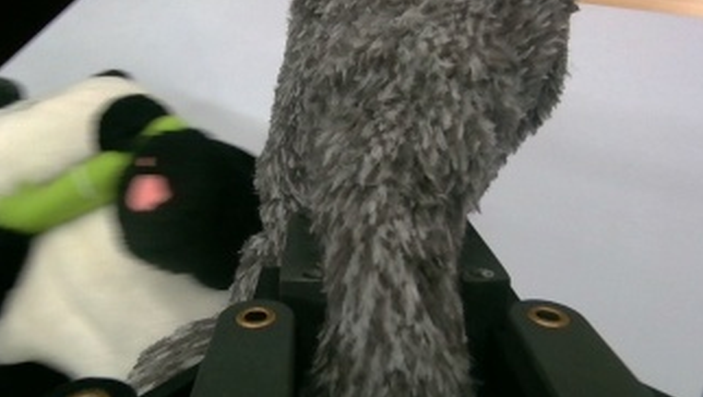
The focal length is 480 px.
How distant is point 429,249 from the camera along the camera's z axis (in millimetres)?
73

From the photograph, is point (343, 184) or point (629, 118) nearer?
point (343, 184)

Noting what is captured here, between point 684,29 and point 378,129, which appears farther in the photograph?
point 684,29

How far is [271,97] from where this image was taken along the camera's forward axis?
35.7cm

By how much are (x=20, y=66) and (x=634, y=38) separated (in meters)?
0.542

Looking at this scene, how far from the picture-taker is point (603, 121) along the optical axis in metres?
0.275

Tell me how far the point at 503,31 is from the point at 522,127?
0.70 inches

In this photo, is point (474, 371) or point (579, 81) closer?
point (474, 371)

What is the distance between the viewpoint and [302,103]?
0.308ft

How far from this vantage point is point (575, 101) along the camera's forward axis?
28.7 cm

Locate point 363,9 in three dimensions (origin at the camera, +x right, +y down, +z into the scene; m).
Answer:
(0.002, -0.035, 0.088)

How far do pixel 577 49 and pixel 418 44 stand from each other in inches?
10.81

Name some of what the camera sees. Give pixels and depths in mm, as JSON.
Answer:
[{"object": "grey furry cloth", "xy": [398, 171], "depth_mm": 76}]

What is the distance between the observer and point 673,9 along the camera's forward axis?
331 mm

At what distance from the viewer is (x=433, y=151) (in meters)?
0.075

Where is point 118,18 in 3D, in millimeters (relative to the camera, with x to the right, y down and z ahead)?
(-238, -184, 480)

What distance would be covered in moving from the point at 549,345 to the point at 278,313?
0.039 meters

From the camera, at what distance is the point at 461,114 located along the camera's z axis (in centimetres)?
7.7
